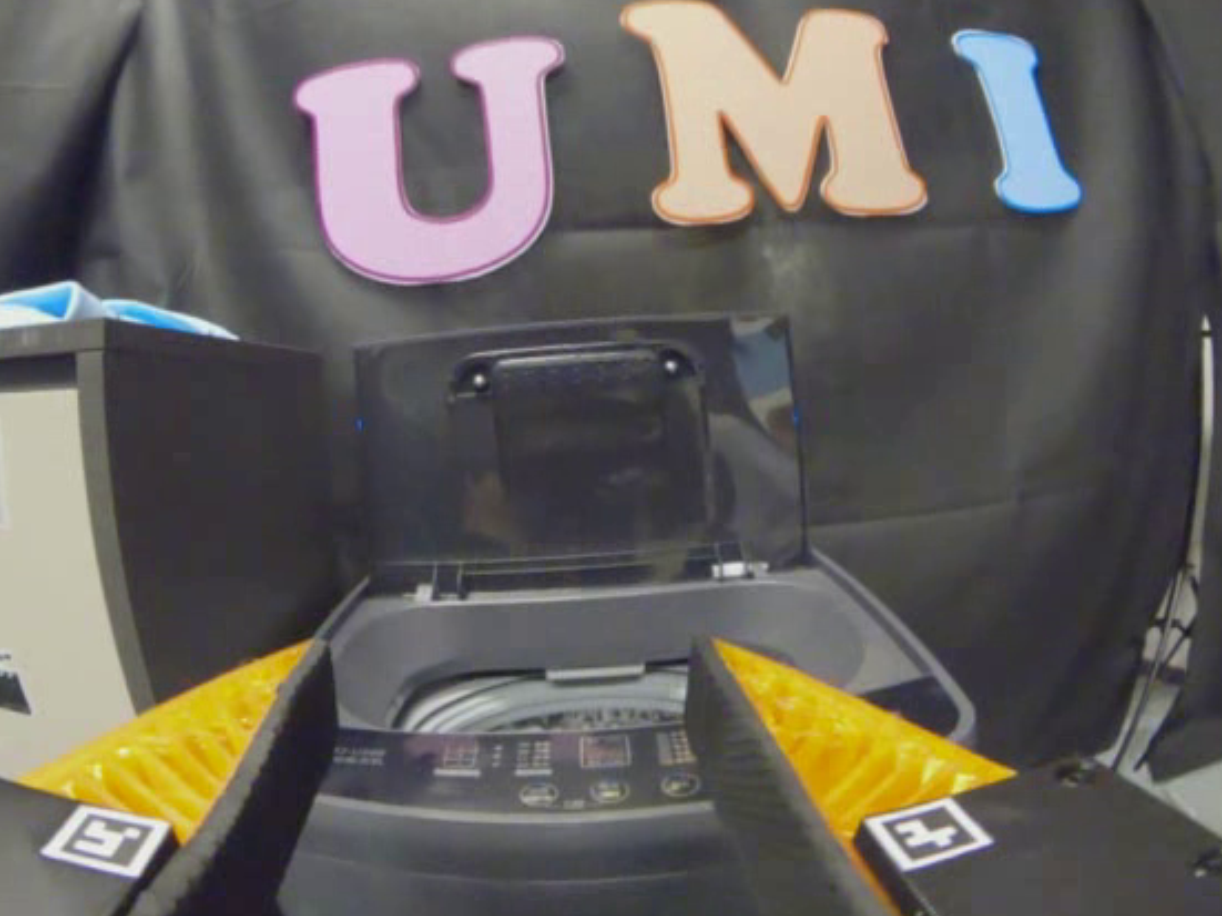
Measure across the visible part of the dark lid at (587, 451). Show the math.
Physical span ≈ 35.3 cm
Opposite edges: (363, 462), (797, 441)
Span in pixels = √((797 - 363)² + (462 - 441)²) = 435 px
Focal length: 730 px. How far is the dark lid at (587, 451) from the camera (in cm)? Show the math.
Distance from the camera = focal length · physical span / span in pixels = 730 · 35.3 / 435 = 59.2 cm
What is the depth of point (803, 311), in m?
0.768
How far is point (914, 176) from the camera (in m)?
0.755
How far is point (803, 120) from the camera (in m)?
0.747
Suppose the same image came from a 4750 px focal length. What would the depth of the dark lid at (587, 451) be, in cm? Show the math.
Distance from the camera = focal length · physical span / span in pixels = 4750 · 35.3 / 435 = 385.5 cm
